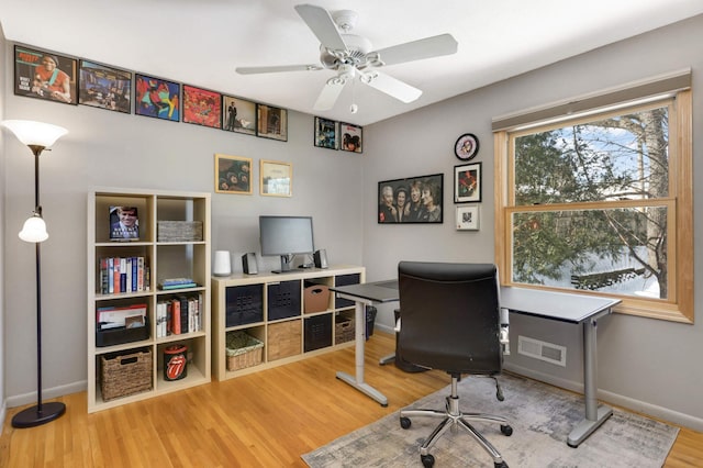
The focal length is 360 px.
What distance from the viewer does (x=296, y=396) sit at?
8.80 ft

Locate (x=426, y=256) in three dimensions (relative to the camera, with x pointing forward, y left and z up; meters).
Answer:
(3.80, -0.80, -0.24)

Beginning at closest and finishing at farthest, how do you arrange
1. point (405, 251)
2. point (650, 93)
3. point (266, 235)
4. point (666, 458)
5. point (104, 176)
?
point (666, 458) → point (650, 93) → point (104, 176) → point (266, 235) → point (405, 251)

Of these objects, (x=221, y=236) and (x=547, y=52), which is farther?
(x=221, y=236)

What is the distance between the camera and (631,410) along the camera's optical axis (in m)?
2.42

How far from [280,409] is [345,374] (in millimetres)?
676

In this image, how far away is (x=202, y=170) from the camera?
10.8 ft

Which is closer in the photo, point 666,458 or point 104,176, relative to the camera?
point 666,458

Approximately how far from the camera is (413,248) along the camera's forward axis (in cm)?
393

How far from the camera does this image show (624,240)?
2535mm

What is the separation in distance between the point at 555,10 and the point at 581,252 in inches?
66.6

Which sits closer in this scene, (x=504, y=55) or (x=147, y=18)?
(x=147, y=18)

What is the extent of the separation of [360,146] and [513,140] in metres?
1.91

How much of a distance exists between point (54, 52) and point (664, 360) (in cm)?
471

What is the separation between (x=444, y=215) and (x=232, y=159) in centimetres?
217

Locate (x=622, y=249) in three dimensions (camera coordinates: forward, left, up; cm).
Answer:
(255, -194, -11)

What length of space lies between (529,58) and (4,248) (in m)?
3.97

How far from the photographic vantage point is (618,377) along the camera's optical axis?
8.19 ft

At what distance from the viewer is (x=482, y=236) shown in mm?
3299

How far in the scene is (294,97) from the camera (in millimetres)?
3412

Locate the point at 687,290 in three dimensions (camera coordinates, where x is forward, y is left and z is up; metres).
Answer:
(2.22, -2.09, -0.35)

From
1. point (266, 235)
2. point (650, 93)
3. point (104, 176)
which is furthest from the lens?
point (266, 235)

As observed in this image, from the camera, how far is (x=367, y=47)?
2.05 m
